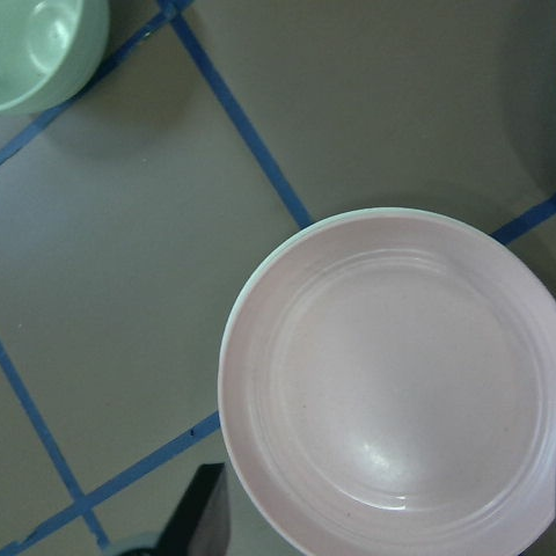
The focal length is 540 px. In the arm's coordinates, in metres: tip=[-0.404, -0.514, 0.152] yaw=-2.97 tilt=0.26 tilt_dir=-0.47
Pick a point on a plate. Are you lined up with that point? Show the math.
Plate: pixel (404, 396)
Spot straight below the gripper: (426, 387)
Error right in the picture ~ -0.013 m
Error up in the picture ~ -0.006 m
Picture right, in the arm's axes = (cos(yaw), sin(yaw)) = (cos(-2.97), sin(-2.97)) = (-0.985, -0.171)
Picture up, in the arm's axes = (-sin(yaw), cos(yaw)) = (0.171, -0.985)
Move = error right * picture right + error up * picture up = -0.013 * (-0.985, -0.171) + (-0.006) * (0.171, -0.985) = (0.012, 0.008) m
New position = tip + move = (-0.404, -0.514) + (0.012, 0.008) = (-0.392, -0.506) m
Length of the move = sqrt(0.012**2 + 0.008**2) = 0.014 m
Lined up (within 0.02 m)? 0.014 < 0.02, so yes
